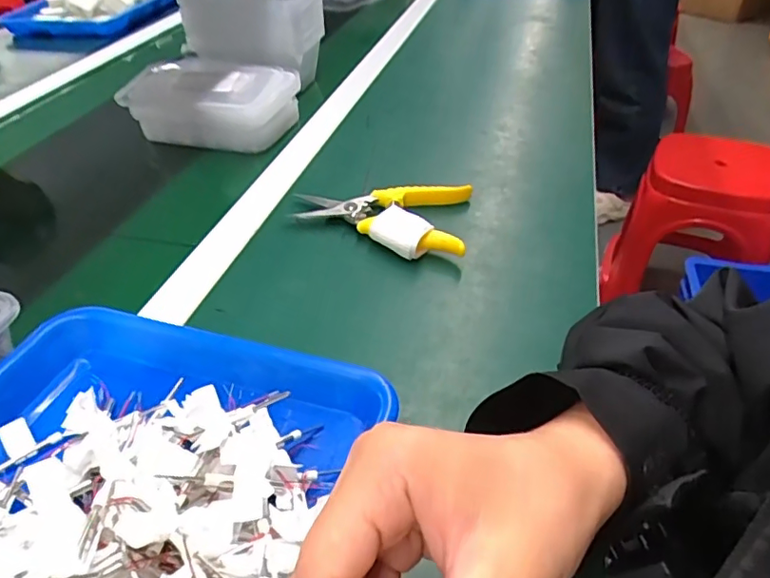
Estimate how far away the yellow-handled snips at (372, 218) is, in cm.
49.2
